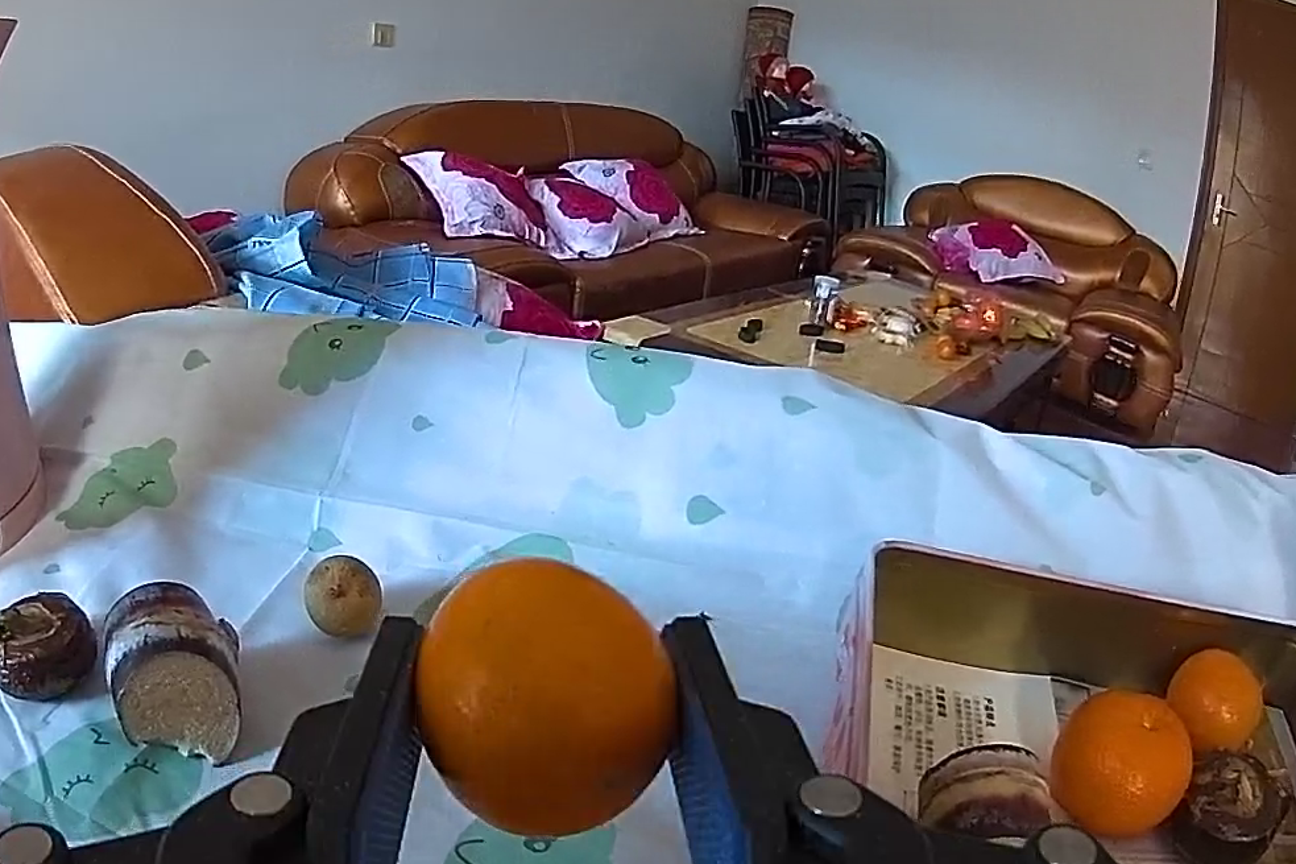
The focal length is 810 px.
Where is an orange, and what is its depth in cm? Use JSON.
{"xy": [545, 679], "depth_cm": 9.6}
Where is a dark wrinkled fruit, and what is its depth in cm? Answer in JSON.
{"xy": [40, 644], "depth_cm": 21.1}
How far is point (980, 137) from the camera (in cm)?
355.6
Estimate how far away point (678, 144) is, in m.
3.558
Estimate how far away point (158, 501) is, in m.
0.325
